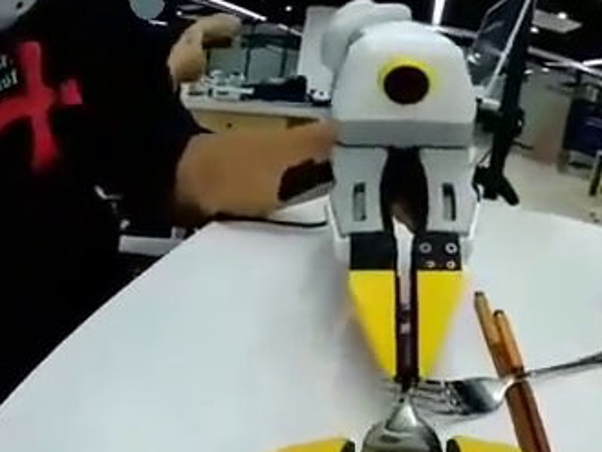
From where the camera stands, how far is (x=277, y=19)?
17.927 ft

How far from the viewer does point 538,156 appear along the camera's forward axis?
4.711 m

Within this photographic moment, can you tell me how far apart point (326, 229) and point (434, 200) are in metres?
0.195

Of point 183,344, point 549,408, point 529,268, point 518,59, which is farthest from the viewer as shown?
point 518,59

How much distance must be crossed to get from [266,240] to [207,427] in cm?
20.6

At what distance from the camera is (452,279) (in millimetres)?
151

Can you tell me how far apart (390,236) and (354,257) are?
19 mm

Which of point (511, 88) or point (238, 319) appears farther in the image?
point (511, 88)

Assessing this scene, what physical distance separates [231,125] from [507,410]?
6.756 feet

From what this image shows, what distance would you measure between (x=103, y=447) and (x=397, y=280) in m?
0.149

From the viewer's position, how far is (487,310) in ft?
0.779

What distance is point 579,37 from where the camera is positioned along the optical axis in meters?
3.937

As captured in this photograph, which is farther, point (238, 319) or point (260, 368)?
point (238, 319)

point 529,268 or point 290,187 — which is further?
point 529,268

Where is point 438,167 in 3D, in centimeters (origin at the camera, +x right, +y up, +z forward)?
(7.1, 3.2, 19.4)

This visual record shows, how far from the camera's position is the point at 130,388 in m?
0.165

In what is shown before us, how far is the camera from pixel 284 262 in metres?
0.301

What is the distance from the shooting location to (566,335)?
212 millimetres

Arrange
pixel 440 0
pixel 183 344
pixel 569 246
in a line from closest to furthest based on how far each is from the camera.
1. pixel 183 344
2. pixel 569 246
3. pixel 440 0

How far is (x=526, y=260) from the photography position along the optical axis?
332 mm

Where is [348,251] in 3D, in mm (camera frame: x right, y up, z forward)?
(22, -12, 179)

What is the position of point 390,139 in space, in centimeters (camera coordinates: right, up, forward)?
(4.7, 4.7, 20.3)

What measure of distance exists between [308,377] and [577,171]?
5493 mm
